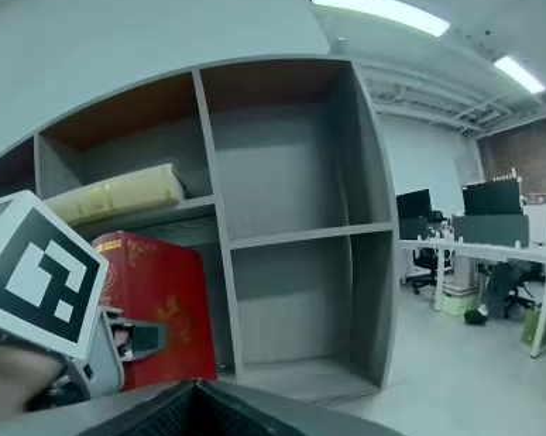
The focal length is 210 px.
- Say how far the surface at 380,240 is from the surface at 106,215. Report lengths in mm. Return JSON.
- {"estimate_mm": 407}
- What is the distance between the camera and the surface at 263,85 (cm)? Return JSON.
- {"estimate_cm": 37.4}
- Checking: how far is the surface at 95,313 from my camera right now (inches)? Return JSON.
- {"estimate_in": 3.1}
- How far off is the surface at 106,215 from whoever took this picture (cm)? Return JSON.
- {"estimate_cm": 22.7}
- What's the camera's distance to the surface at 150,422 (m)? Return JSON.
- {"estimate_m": 0.043}
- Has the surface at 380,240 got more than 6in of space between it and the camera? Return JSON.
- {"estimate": true}
